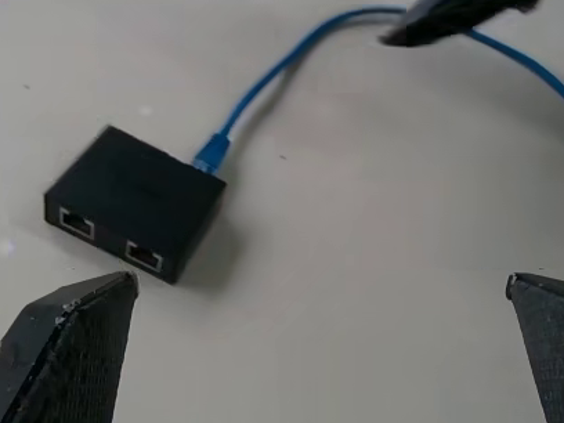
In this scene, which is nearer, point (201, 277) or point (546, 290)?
point (546, 290)

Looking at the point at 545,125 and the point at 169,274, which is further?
the point at 545,125

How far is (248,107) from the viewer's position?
0.285m

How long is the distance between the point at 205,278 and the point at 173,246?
0.064 ft

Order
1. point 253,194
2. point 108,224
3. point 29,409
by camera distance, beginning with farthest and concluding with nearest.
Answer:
point 253,194
point 108,224
point 29,409

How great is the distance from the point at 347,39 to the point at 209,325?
221 millimetres

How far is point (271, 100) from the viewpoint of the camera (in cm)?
29.3

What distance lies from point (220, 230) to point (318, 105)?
106mm

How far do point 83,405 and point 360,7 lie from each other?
1.153ft

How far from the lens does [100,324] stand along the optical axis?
0.267ft

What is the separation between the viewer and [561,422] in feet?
0.273

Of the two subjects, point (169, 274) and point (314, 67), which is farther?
point (314, 67)

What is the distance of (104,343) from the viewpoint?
8.3 cm

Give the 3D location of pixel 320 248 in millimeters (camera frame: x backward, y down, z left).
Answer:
(-240, 16, -17)

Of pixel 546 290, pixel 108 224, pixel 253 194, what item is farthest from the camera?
pixel 253 194

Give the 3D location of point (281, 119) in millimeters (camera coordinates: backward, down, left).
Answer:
(-285, -47, 0)

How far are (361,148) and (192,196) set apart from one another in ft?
0.351

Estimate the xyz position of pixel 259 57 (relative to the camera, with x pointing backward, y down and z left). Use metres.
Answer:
(-0.313, -0.086, 0.013)

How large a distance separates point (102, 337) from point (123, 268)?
0.418 feet

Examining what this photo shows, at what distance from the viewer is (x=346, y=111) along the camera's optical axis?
0.999 ft

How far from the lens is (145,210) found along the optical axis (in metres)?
0.209

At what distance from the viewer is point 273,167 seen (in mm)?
263

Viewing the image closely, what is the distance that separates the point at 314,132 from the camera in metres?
0.287
